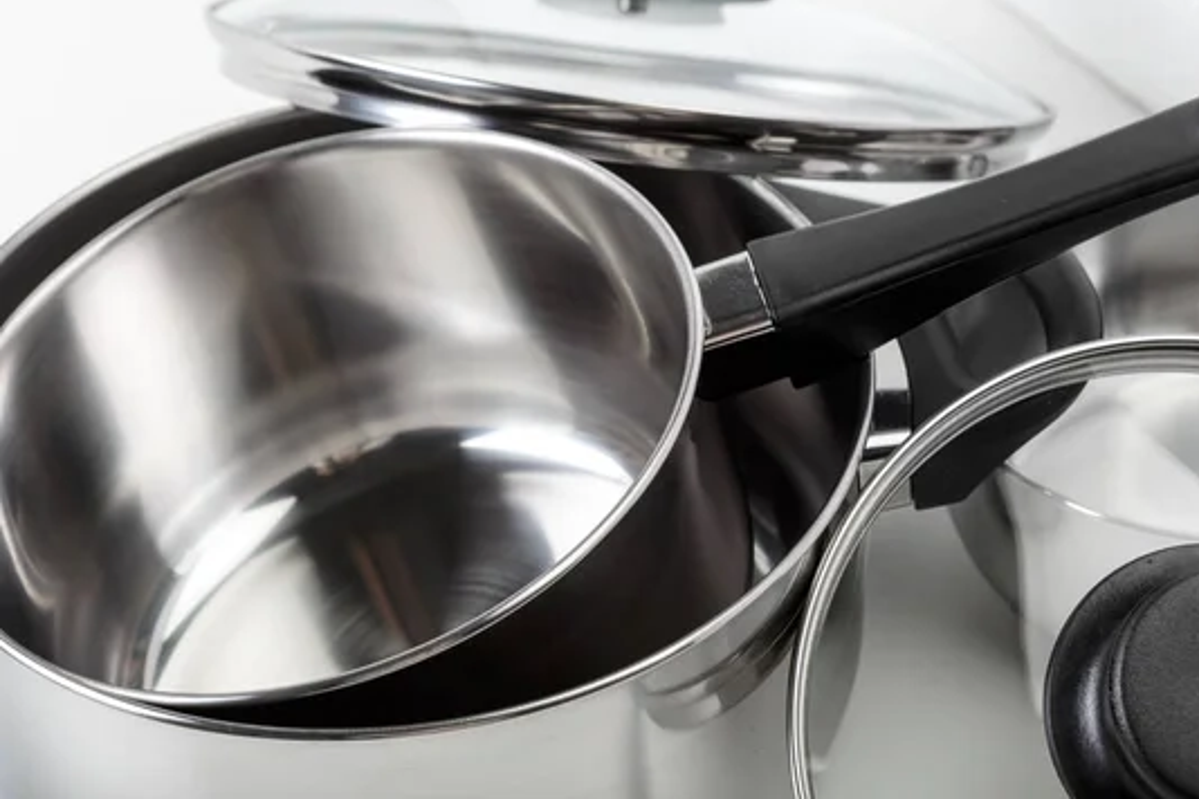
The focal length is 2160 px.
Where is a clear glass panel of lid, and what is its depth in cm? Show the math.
Location: (629, 70)
Opposite edges: (212, 16), (1047, 117)
Span in pixels = √((1047 − 212)² + (117 − 16)²) = 841 px
Actual span ≈ 19.7 cm
Distance = focal length × actual span ÷ span in pixels = 2160 × 19.7 ÷ 841 = 50.6 cm
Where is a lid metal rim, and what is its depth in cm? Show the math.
Location: (618, 122)
Opposite edges: (227, 68), (1016, 162)
Span in pixels = √((1016 − 227)² + (162 − 68)²) = 795 px
Actual span ≈ 17.8 cm
Distance = focal length × actual span ÷ span in pixels = 2160 × 17.8 ÷ 795 = 48.4 cm
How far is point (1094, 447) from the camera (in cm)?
48.9
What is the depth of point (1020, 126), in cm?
49.8
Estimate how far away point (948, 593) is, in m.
0.47
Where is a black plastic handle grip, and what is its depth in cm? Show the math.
Location: (959, 378)
Opposite edges: (912, 503), (1081, 265)
Span in pixels = √((1081 − 912)² + (503 − 265)²) = 292 px
Actual span ≈ 6.6 cm
Distance = focal length × actual span ÷ span in pixels = 2160 × 6.6 ÷ 292 = 48.8 cm
